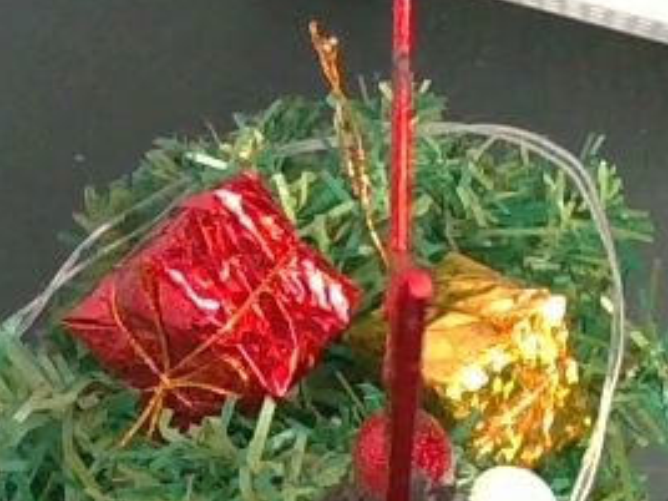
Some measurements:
Query: If the red foil gift-box ornament @ (x=223, y=307) and the gold foil gift-box ornament @ (x=499, y=365) were swept leftward together in the camera's view, which of the gold foil gift-box ornament @ (x=499, y=365) or the red foil gift-box ornament @ (x=223, y=307) would be at the back, liable to be bumped from behind?
Result: The gold foil gift-box ornament.
Query: Because of the gold foil gift-box ornament @ (x=499, y=365), which side of the frame is the risky lane, left or right?
Result: Right.
Query: Poking the red foil gift-box ornament @ (x=223, y=307) so it moves away from the image's vertical centre line: right or left side?
Result: Right.
